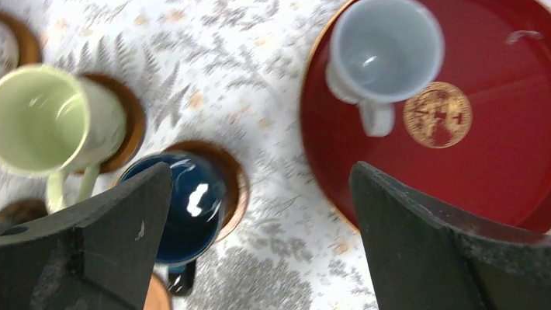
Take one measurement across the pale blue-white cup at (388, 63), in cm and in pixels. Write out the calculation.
Physical span ~ 8.4 cm
Edges: (337, 21), (420, 90)
Span in pixels = sqrt((420 - 337)**2 + (90 - 21)**2) = 108 px
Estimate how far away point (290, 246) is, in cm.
35.1
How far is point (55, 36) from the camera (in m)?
0.366
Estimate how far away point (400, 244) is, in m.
0.094
